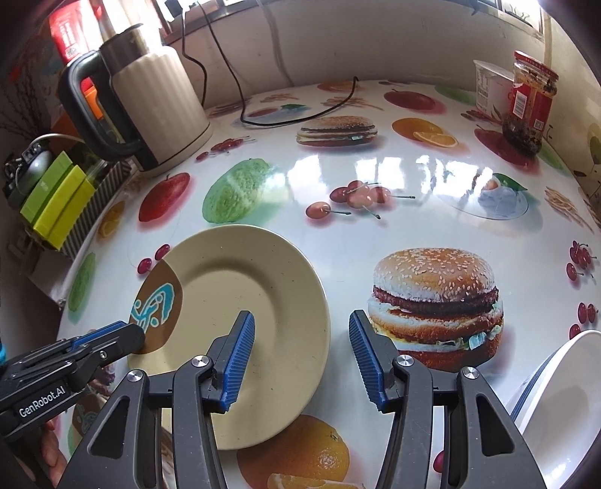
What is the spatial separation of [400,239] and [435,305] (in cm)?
5.2

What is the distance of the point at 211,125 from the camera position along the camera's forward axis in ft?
1.117

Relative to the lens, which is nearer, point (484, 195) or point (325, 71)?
point (484, 195)

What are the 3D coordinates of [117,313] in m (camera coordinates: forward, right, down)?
(0.170, -0.181, 0.057)

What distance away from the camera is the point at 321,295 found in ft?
0.401

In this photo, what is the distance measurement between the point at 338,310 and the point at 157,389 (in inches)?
4.14

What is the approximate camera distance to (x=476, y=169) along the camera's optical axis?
0.168 meters

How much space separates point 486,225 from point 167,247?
281 millimetres

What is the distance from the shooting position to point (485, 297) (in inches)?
4.43

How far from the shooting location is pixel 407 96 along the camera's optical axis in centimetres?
27.4

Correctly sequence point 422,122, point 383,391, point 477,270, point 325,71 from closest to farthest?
point 383,391 → point 477,270 → point 422,122 → point 325,71

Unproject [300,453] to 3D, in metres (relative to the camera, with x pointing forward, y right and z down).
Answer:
(0.092, 0.000, 0.109)

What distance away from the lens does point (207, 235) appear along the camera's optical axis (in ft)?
0.536

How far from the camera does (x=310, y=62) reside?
0.331 m

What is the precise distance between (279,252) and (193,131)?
265mm

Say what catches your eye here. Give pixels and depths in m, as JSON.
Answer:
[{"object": "fruit-and-burger printed table", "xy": [376, 233], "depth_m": 0.155}]

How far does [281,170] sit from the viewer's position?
0.215m

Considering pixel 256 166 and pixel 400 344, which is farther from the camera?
pixel 256 166
